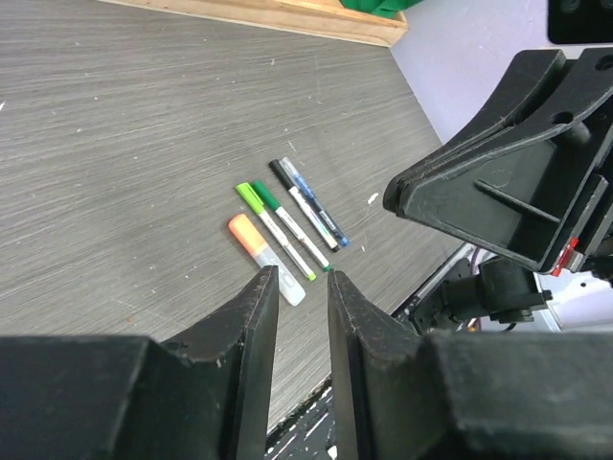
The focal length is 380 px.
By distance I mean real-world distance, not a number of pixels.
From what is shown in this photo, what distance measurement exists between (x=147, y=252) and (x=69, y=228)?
68mm

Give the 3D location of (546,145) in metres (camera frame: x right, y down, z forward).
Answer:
(0.107, -0.038, 0.165)

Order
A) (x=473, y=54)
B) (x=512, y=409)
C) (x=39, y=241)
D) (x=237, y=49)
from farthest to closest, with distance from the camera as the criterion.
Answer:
(x=473, y=54)
(x=237, y=49)
(x=39, y=241)
(x=512, y=409)

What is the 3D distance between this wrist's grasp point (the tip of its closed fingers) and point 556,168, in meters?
0.126

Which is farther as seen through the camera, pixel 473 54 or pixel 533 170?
pixel 473 54

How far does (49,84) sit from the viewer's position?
351 millimetres

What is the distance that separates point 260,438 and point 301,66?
570 millimetres

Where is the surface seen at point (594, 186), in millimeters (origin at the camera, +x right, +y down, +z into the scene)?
(126, -20, 162)

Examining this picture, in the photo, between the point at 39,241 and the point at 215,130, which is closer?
the point at 39,241

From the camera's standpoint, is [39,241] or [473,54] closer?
[39,241]

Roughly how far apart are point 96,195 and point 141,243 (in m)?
0.059

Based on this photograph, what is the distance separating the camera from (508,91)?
18.0 centimetres

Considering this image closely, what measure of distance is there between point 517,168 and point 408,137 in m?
0.560

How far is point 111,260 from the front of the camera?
333 mm

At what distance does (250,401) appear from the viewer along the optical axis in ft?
0.257

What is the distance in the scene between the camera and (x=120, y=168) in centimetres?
36.4

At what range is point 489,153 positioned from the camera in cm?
14.8

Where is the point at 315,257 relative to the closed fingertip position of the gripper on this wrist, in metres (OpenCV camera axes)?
(0.013, 0.015, 0.314)

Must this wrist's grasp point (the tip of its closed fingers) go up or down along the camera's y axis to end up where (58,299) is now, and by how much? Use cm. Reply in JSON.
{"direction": "down", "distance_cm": 3.8}

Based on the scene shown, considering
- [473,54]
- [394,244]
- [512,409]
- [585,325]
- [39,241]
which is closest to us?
[512,409]

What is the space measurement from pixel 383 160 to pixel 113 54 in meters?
0.409

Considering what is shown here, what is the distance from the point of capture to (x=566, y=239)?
164 mm

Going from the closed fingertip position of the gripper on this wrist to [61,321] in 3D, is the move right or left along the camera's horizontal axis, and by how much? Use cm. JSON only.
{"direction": "left", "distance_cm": 19.4}

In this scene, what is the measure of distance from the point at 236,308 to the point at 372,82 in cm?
66.6

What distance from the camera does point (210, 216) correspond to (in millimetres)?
403

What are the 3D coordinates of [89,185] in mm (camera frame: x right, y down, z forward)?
(-200, -43, 343)

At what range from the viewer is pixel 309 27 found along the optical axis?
1.967 feet
